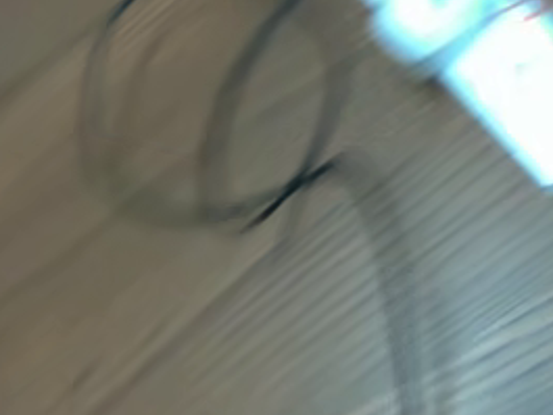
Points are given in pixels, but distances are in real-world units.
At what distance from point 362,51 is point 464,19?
0.092m

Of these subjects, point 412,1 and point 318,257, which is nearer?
point 412,1

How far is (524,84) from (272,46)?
18.9cm

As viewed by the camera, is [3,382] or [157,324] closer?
[157,324]

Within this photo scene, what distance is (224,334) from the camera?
444mm

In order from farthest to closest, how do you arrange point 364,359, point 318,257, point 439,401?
1. point 318,257
2. point 364,359
3. point 439,401

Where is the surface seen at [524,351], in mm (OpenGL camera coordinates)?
(140, -81, -367)

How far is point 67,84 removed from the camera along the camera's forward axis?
56.6 cm

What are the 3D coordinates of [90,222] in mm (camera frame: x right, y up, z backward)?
(-136, -11, -515)

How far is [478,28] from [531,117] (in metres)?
0.065

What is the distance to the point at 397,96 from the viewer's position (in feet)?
1.464

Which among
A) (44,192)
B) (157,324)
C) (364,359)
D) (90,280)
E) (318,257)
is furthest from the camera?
(44,192)

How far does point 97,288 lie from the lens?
1.623ft

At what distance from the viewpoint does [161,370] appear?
45.5 centimetres

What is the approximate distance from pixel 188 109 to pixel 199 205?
77 millimetres

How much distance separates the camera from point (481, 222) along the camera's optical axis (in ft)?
1.309

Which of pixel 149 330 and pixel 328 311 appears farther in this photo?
pixel 149 330

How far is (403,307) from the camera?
402 mm

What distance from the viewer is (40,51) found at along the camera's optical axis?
0.575 metres

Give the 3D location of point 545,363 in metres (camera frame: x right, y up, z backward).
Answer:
(0.150, -0.087, -0.361)

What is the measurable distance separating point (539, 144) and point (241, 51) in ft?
0.765

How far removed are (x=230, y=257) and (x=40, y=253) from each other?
16.0 centimetres

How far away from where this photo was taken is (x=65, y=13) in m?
0.556
